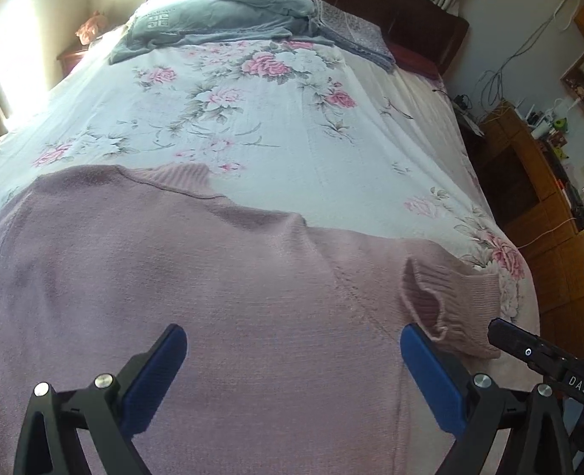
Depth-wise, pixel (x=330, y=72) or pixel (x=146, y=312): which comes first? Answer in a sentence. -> I'd say pixel (x=146, y=312).
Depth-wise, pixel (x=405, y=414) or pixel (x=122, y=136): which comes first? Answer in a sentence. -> I'd say pixel (x=405, y=414).
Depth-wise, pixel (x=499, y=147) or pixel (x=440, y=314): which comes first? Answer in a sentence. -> I'd say pixel (x=440, y=314).
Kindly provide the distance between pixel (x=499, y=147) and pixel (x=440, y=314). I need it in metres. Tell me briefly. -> Approximately 2.082m.
